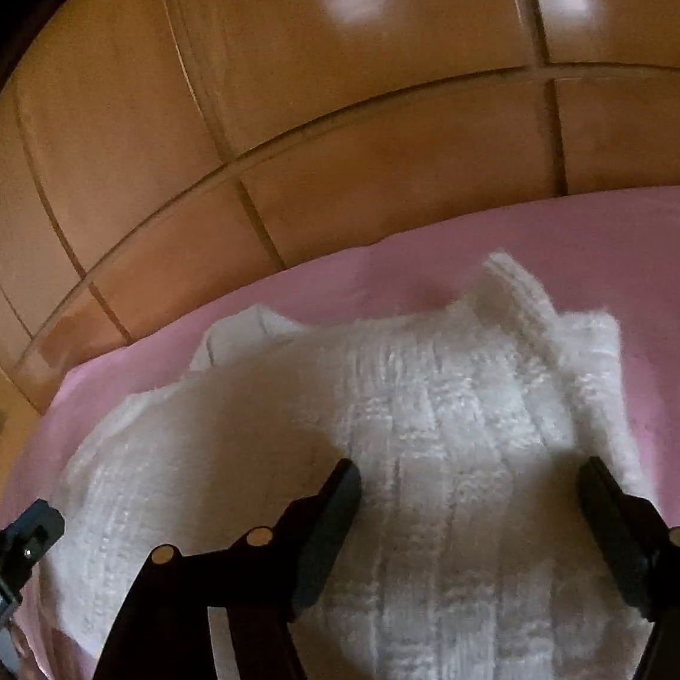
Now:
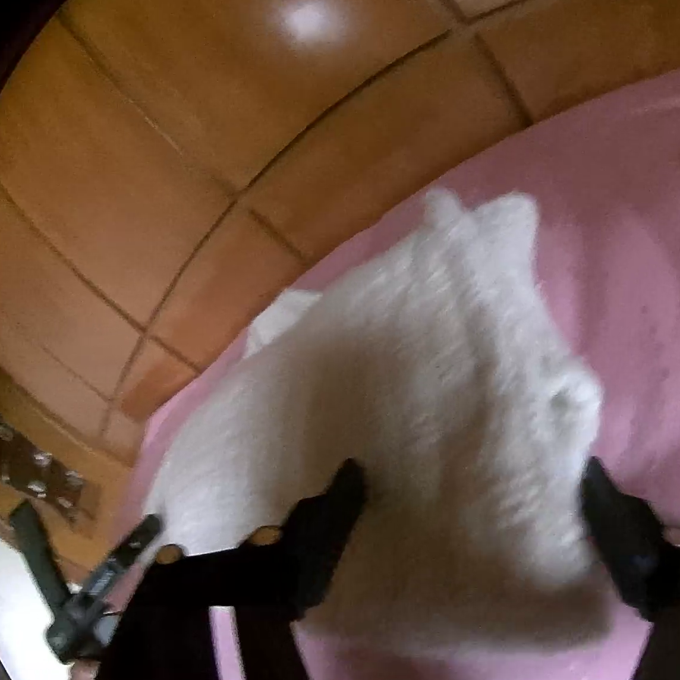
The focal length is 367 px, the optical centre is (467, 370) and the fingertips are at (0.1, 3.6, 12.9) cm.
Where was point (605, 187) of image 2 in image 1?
[670, 315]
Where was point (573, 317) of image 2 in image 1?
[656, 473]
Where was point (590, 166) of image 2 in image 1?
[647, 278]
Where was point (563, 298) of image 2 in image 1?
[647, 451]
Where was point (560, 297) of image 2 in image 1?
[646, 449]
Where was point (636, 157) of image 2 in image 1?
out of view
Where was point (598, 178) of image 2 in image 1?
[659, 299]
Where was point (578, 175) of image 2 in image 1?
[635, 285]
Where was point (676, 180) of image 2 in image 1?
out of view
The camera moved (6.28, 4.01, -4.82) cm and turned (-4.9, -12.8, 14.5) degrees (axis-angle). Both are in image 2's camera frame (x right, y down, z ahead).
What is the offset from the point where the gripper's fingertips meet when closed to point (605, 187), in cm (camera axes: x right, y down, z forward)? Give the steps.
Same point in image 1: (670, 315)
Lens distortion: noticeable, but triangulation still works here
With the camera's turn undone = (670, 315) rotated by (4.9, 12.8, -14.5) degrees = (770, 200)
Disparity in x = 770 - 605 = 165 px
Pixels from centre = 770 - 467 = 303 px
Depth = (focal length · move right - pixels from centre · move ahead) / disparity = (367 · 6.28 - 303 · (-4.82)) / 165 = (2304.76 - (-1460.46)) / 165 = 3765.22 / 165 = 22.8 cm
Right of the camera ≈ 10.0 cm
Down from the camera ≈ -13.3 cm
From the fingertips = (right, down, depth) - fingertips = (10.0, -13.3, 22.8) - (0.1, 3.6, 12.9) = (9.9, -16.9, 9.9) cm
Between the fingers? no
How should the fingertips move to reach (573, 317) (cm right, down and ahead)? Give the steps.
Same point in image 1: (656, 473)
Lens distortion: too large to triangulate
Depth by eye ≈ 16.3 cm
Right of the camera ≈ 4.9 cm
Down from the camera ≈ -2.5 cm
From the fingertips = (right, down, depth) - fingertips = (4.9, -2.5, 16.3) - (0.1, 3.6, 12.9) = (4.8, -6.1, 3.4) cm
Between the fingers? no
